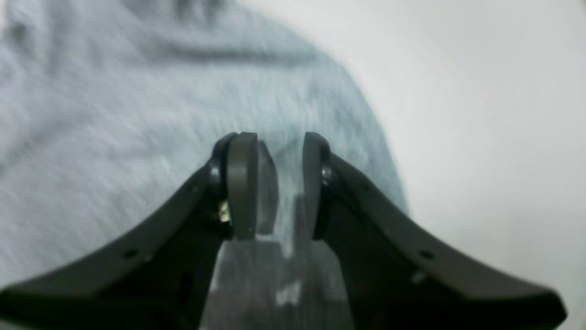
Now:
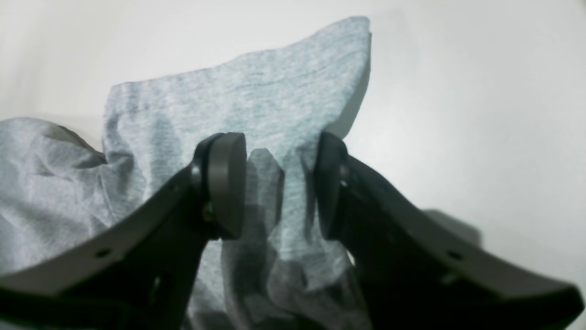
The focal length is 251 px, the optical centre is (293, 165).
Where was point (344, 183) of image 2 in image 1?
on the gripper
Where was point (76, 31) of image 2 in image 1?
out of view
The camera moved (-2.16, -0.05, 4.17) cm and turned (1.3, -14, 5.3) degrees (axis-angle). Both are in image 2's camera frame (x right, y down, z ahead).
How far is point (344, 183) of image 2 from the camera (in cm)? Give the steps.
In image 1: it moves with the camera, so can't triangulate
Depth by eye ~ 8.2 cm
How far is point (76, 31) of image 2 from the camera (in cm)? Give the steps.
In image 1: out of view, so can't triangulate
Depth by eye ~ 18.2 cm
